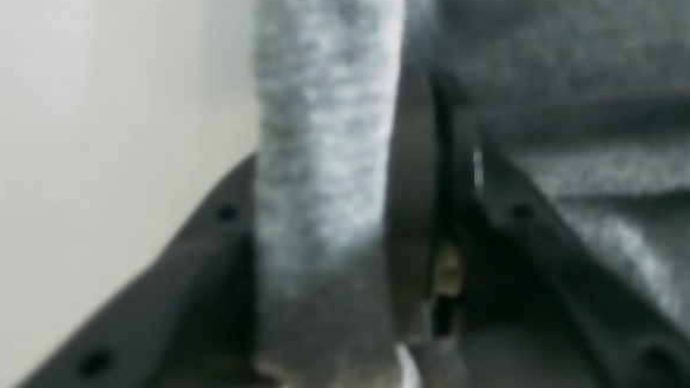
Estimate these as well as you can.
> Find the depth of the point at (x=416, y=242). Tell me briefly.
92 mm from the camera.
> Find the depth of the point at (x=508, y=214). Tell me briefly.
84 mm from the camera.
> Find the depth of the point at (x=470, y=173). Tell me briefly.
91 mm from the camera.
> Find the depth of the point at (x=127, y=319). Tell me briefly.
71 mm from the camera.
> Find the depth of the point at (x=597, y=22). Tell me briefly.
107 mm from the camera.
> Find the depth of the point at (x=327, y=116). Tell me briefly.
82 mm from the camera.
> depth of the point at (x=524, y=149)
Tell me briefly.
110 mm.
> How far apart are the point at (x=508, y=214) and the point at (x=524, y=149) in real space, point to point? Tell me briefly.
About 29 mm, straight-line.
